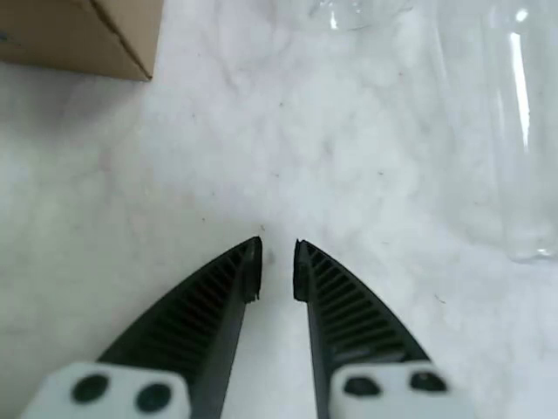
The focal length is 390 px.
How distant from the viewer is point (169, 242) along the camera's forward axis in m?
0.181

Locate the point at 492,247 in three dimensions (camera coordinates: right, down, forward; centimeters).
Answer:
(10.8, 2.1, 19.6)

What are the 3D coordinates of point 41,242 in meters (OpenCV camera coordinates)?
(-0.103, 0.016, 0.176)

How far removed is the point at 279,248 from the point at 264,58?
0.301 ft

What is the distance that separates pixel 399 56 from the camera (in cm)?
20.0

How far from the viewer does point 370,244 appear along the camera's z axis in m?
0.191

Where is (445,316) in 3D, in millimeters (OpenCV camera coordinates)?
(83, 53, 191)

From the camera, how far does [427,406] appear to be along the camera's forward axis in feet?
0.238

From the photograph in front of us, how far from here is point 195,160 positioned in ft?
0.607

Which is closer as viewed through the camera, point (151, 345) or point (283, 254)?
point (151, 345)

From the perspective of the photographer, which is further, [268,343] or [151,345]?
[268,343]

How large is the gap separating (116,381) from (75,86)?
5.93 inches

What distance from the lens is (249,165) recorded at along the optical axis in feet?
0.615

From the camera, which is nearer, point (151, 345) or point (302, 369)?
point (151, 345)

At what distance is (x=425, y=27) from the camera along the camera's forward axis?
20.2 cm

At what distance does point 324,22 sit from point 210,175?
9.5cm

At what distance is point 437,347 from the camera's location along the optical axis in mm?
190

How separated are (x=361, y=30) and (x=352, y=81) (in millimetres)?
27

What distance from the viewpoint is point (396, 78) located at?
0.199 m

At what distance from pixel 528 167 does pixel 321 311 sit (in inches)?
6.50

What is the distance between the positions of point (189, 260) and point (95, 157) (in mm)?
64
